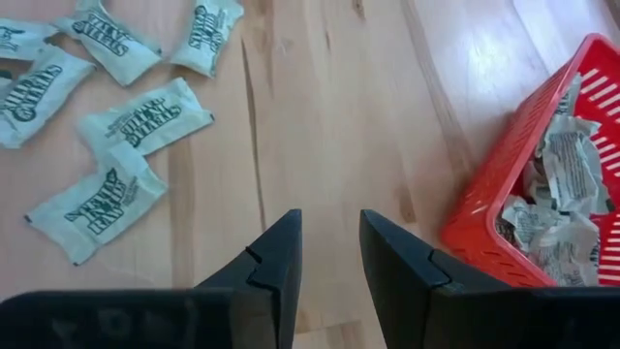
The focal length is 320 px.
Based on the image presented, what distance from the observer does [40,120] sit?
146mm

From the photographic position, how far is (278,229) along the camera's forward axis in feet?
0.290

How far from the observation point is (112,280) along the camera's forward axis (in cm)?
13.8

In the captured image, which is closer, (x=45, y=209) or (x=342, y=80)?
(x=45, y=209)

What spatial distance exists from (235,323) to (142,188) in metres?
0.126

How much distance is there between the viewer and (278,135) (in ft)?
0.581

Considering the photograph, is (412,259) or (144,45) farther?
(144,45)

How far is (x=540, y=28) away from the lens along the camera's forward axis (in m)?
0.258

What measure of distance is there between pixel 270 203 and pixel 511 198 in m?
0.133

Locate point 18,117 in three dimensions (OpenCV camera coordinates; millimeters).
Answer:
(-131, -25, 142)

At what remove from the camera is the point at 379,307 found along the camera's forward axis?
8.9 centimetres

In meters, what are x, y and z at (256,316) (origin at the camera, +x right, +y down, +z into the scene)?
(-0.008, 0.021, 0.046)

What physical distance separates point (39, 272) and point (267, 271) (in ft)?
0.421

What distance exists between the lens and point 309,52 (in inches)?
7.86

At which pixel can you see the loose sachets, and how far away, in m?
[145,118], 0.157 m

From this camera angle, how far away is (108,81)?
16.5 centimetres

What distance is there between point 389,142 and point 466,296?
0.489 ft

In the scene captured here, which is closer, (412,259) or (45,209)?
(412,259)
